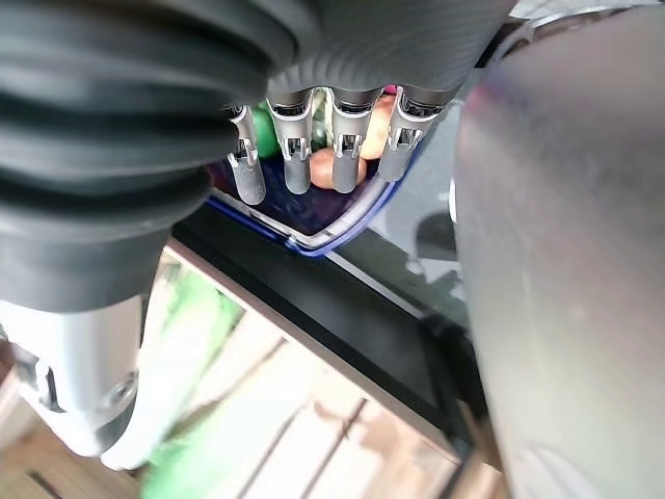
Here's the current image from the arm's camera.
Comparing the spot at (426, 153) and the spot at (288, 311), the more distant object is the spot at (426, 153).
From the lens, the spot at (89, 444) is about 7.8 cm away.
In this photo, of the spot at (353, 137) and the spot at (109, 132), the more distant one is the spot at (353, 137).
